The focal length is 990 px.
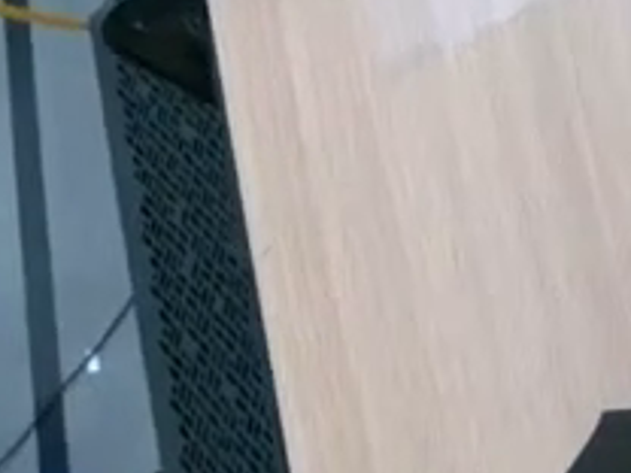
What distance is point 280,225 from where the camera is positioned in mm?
223

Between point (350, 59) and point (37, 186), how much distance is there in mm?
1622

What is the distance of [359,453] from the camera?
200 millimetres

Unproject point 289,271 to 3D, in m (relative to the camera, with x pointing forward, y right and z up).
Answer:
(0.219, -0.005, -0.008)

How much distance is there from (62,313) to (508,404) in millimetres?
1552

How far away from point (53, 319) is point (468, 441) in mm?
1559

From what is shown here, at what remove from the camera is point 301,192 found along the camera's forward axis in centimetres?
22.2

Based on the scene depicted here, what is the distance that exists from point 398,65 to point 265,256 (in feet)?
0.17

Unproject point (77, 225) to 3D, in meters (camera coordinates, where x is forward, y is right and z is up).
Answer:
(1.701, -0.360, 0.013)

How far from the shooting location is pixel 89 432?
158.5 cm

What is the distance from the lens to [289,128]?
0.23m

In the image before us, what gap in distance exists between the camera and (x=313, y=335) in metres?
0.21

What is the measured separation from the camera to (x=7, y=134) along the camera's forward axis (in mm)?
1861

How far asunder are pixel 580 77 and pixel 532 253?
0.119ft

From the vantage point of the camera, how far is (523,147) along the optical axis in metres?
0.19

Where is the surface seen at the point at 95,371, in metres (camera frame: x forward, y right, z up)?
(1.603, -0.318, -0.207)

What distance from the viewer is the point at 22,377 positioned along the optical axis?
1696 millimetres
